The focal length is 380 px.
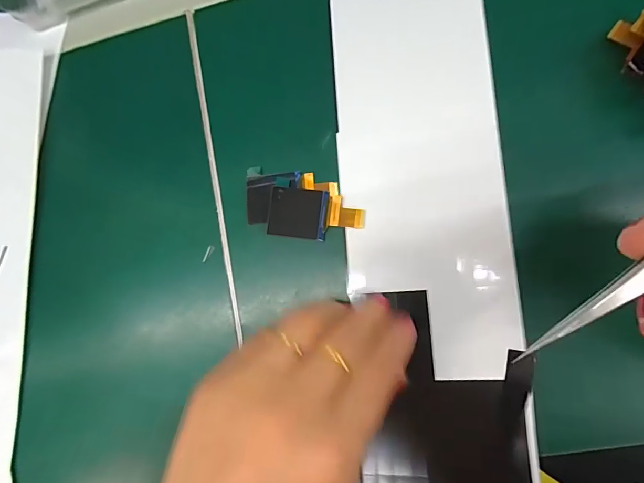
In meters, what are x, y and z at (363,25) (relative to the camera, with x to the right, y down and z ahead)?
(0.024, -0.125, 0.218)

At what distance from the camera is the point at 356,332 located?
16.1 centimetres

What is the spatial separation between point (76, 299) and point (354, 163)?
0.682 feet

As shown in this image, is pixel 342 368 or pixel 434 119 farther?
pixel 434 119

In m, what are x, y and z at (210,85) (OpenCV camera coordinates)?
(-0.068, -0.096, 0.233)

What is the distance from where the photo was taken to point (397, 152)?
0.690ft

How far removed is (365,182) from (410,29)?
0.093m

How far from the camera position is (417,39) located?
0.216m

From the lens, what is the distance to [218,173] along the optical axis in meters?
0.223

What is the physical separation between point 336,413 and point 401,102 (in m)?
0.165

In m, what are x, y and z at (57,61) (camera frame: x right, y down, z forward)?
(-0.174, -0.118, 0.249)

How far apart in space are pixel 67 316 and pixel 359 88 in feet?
0.779

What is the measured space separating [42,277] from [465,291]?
25.2 cm

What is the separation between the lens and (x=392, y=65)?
21.7cm

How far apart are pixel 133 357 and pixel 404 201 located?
0.785ft

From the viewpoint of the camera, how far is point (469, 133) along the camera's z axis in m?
0.204

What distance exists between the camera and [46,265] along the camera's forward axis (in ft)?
0.781

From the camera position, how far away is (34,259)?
9.16 inches

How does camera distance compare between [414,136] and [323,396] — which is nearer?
[323,396]

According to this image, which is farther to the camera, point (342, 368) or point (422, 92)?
point (422, 92)

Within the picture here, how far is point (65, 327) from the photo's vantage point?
0.251 metres
